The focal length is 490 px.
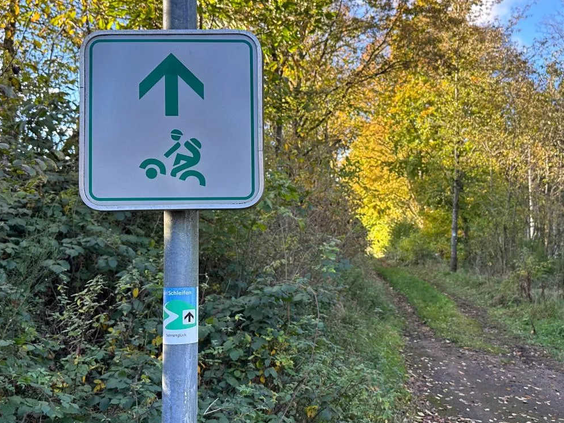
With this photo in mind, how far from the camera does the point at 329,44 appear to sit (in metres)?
10.7

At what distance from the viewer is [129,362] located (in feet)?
10.5

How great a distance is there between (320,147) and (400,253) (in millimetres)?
19234

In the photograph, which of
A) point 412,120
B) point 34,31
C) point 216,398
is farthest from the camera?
point 412,120

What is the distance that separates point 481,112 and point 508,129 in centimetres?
228

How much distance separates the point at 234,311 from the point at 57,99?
2.66 metres

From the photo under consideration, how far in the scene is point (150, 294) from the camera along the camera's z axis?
3.93m

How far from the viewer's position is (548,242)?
15.4 metres

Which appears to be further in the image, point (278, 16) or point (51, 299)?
point (278, 16)

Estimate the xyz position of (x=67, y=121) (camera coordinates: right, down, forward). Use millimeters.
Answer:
(-2094, -888, 5082)

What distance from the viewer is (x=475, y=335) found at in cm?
1092

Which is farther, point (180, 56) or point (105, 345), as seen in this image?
point (105, 345)

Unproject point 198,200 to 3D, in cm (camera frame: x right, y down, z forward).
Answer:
(-24, -3, 146)

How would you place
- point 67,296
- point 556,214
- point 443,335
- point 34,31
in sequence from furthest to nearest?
1. point 556,214
2. point 443,335
3. point 34,31
4. point 67,296

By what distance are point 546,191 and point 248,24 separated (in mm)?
13643

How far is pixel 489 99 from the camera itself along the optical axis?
18403 mm

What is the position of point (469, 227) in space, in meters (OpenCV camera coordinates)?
(9.53, 0.81, 23.91)

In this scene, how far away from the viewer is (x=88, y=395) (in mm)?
3049

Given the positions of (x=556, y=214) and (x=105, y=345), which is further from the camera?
(x=556, y=214)

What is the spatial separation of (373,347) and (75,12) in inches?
243

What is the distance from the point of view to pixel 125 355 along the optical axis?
10.8 feet

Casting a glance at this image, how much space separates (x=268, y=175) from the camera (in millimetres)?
4764

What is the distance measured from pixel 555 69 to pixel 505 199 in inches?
195
